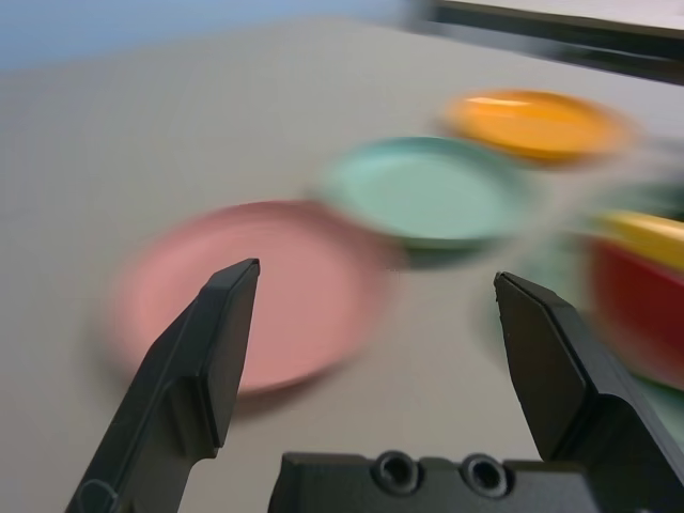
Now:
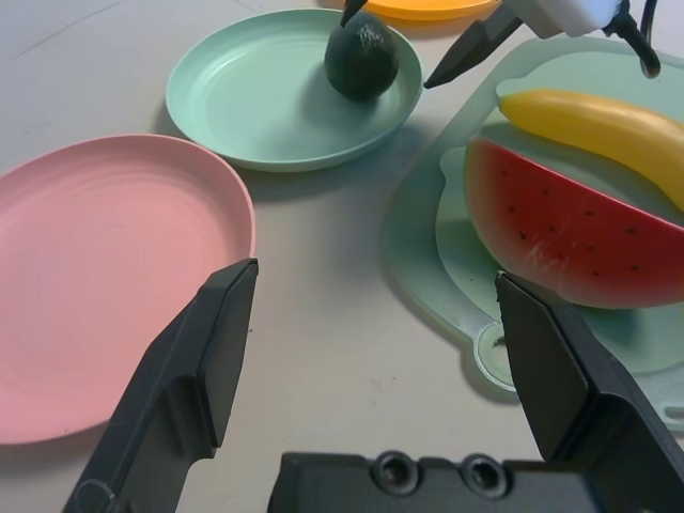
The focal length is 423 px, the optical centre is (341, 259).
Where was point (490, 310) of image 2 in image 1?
hidden
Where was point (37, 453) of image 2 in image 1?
hidden
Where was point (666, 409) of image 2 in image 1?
out of view
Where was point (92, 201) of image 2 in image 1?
[250, 244]
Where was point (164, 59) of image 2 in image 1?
[314, 157]
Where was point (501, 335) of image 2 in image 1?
hidden
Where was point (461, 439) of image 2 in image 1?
hidden
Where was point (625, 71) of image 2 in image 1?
out of view
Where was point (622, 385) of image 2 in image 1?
on the gripper
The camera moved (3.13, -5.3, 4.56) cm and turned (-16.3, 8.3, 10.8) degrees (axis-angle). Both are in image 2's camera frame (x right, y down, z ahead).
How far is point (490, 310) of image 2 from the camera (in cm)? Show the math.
Same point in image 1: hidden, so can't triangulate
Estimated depth ≈ 23.1 cm
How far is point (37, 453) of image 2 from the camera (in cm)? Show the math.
Same point in image 1: hidden, so can't triangulate
Estimated depth ≈ 20.8 cm
